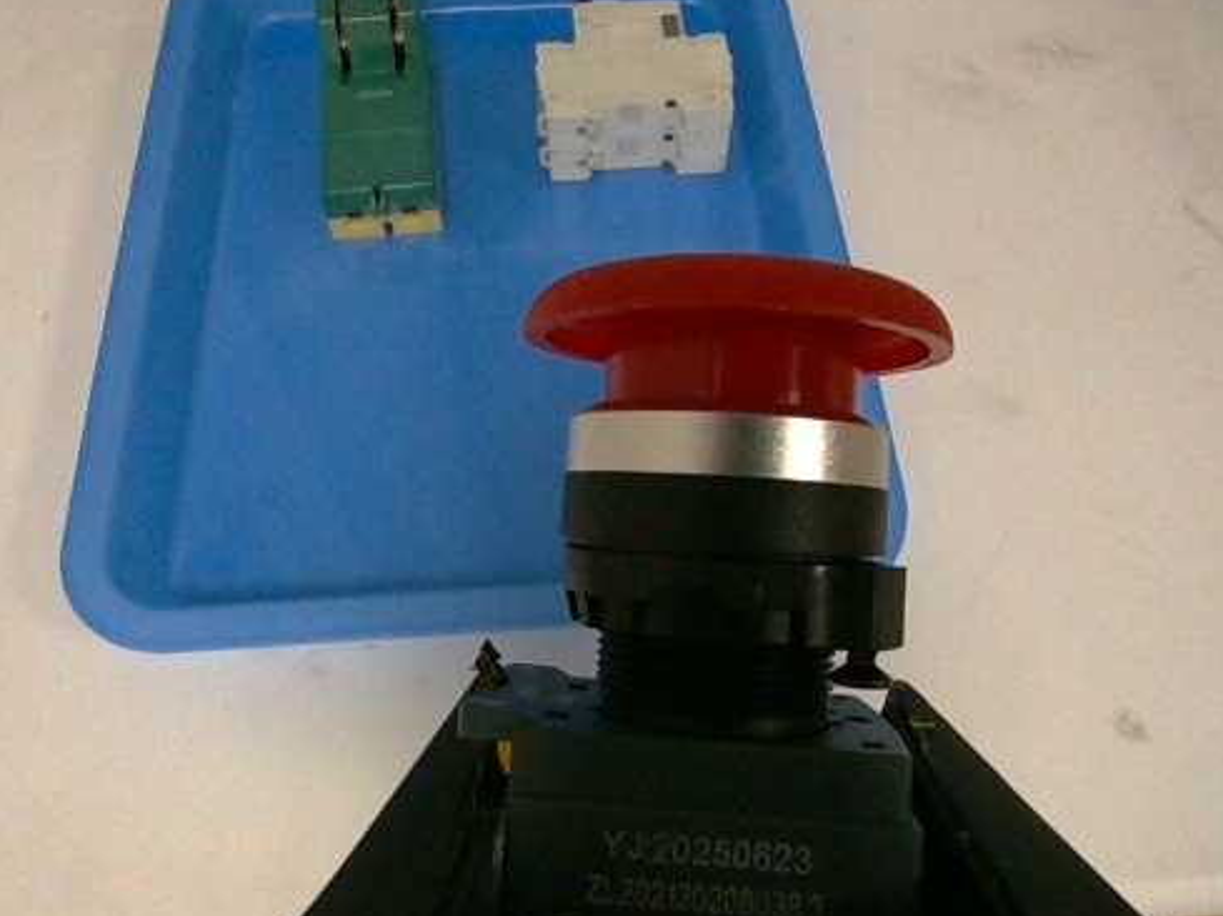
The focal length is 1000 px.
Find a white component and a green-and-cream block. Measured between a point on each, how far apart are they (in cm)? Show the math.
White component: at (636, 88), depth: about 38.2 cm
Green-and-cream block: at (373, 88), depth: about 38.9 cm
Difference across the image: about 10.2 cm
Depth difference = 38.9 - 38.2 = 0.7 cm
Straight-line distance = sqrt(difference across the image^2 + depth difference^2) = sqrt(10.2^2 + 0.7^2) = 10.2 cm
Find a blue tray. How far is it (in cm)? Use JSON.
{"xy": [246, 479], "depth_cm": 34.5}
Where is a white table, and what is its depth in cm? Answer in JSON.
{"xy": [1144, 178], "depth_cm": 41.8}
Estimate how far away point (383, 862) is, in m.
0.07
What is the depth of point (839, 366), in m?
0.08
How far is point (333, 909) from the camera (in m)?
0.07
